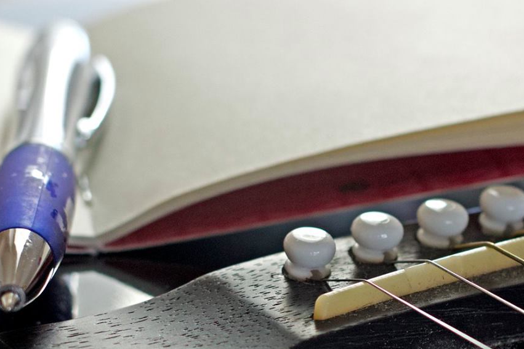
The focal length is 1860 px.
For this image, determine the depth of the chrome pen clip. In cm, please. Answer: Close to 39.8 cm.
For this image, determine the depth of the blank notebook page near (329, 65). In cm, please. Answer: Close to 38.5 cm.
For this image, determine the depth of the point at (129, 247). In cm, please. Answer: Close to 34.5 cm.
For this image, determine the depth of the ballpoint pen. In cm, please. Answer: Close to 33.6 cm.
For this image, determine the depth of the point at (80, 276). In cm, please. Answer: Close to 33.5 cm.
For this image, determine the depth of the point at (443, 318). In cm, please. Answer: Close to 30.6 cm.
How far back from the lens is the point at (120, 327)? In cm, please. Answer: Depth: 30.1 cm.
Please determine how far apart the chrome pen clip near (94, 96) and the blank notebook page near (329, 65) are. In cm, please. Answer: It comes to 5.2 cm.
